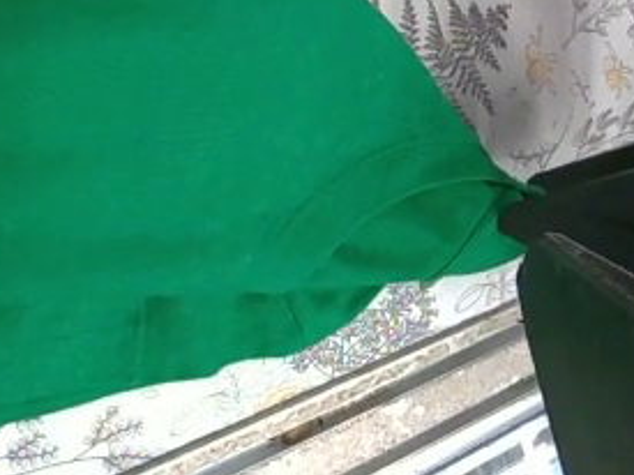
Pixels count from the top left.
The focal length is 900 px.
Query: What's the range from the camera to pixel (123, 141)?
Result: Approximately 293mm.
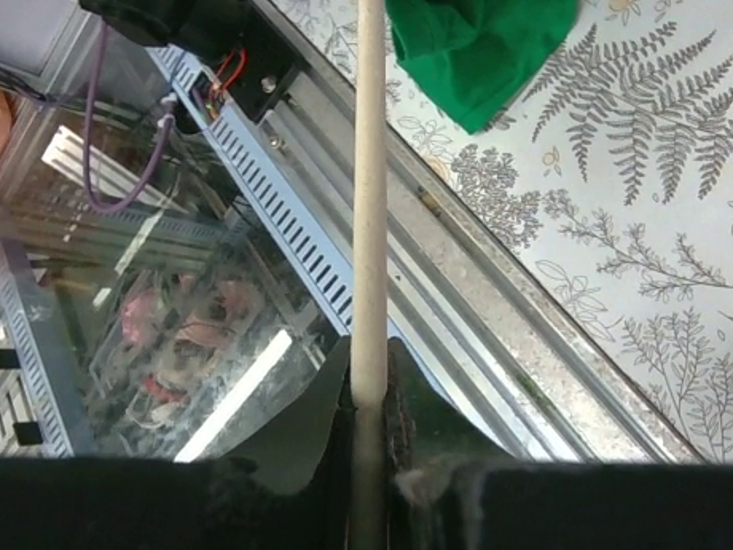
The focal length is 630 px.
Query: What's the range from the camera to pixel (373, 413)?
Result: Approximately 96mm.
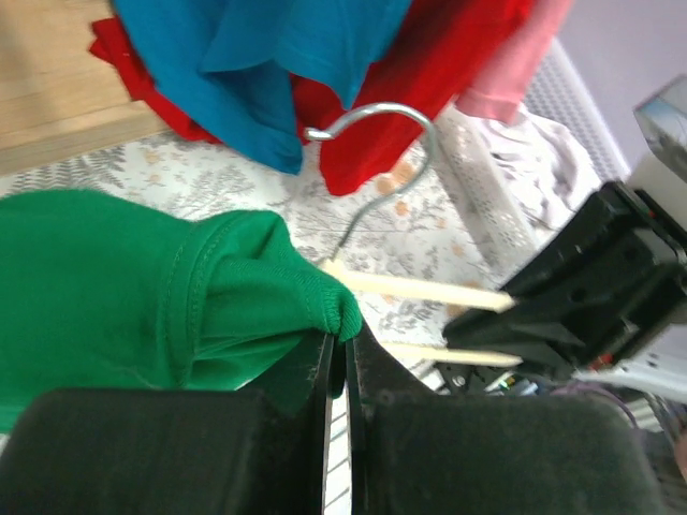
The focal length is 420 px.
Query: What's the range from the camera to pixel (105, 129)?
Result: Approximately 449mm.
